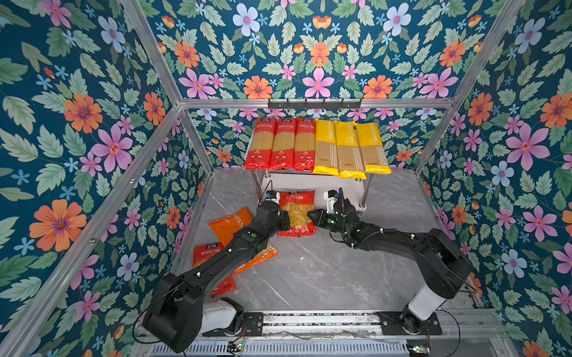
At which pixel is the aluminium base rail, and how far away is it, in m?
(295, 322), 0.772 m
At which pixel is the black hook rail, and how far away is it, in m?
(288, 105), 0.935 m
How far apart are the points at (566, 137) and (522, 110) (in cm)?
15.6
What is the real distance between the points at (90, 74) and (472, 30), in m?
1.194
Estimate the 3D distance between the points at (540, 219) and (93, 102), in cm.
130.0
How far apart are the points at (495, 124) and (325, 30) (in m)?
0.680
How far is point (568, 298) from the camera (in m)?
0.570
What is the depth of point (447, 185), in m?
1.031
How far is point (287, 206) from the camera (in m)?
0.866
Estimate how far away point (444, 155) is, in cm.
105.0
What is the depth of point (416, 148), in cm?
116.6
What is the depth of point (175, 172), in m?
0.974
